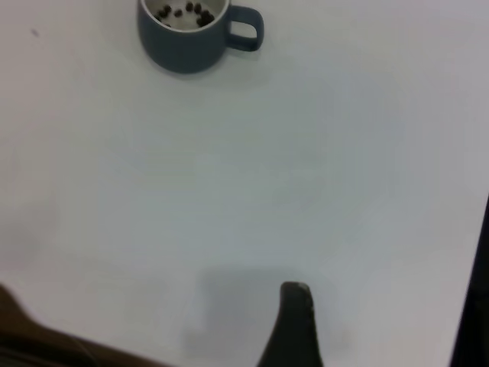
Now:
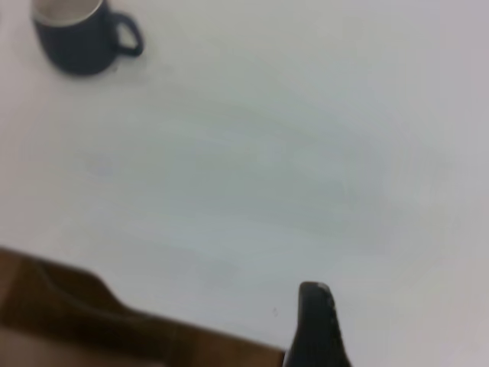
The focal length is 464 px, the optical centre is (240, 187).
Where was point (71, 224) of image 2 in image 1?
out of view
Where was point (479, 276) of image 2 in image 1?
[420, 302]
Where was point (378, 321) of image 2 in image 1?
hidden
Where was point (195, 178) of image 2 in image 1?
[128, 178]
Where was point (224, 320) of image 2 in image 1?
[150, 343]
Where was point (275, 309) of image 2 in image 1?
[206, 332]
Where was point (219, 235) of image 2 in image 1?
[151, 248]
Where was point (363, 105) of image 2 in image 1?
[327, 96]
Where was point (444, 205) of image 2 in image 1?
[397, 222]
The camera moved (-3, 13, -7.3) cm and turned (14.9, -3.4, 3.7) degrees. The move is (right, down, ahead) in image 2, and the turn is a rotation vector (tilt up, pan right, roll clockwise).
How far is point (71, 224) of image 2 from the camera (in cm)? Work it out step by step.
In image 1: out of view, so can't triangulate
Estimated depth ≈ 50.7 cm
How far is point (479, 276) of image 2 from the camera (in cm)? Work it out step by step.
In image 1: (420, 302)
Lens distortion: small
With the camera's turn undone = (420, 302) rotated by (-14.9, 3.4, -3.7) degrees = (486, 433)
Parallax in y = 433 - 276 = 157 px
Pixels from centre = 433 - 187 = 246 px
Depth = (focal length · move down - pixels from centre · move ahead) / parallax = (464 · 13 - 246 · (-7.3)) / 157 = (6032 - (-1795.8)) / 157 = 7827.8 / 157 = 49.9 cm
